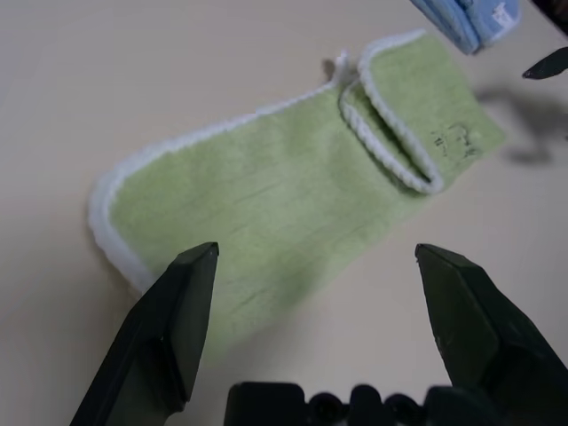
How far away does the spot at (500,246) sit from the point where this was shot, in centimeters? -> I'd estimate 29.5 centimeters.
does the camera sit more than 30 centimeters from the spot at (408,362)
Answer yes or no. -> no
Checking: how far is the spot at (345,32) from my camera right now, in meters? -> Roughly 0.347 meters.
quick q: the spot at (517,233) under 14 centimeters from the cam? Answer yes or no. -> no
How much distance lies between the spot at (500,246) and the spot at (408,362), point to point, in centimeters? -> approx 14.8 centimeters
